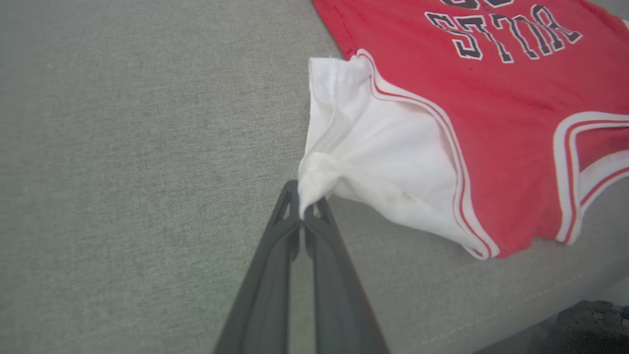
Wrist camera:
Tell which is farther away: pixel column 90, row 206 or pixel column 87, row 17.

pixel column 87, row 17

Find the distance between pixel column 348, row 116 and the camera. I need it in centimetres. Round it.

16cm

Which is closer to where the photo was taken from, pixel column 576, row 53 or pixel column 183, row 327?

pixel column 183, row 327

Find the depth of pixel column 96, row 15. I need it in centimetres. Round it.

21cm

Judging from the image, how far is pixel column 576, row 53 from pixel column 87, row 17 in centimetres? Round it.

47cm

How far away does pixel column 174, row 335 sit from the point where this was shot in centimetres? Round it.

12cm

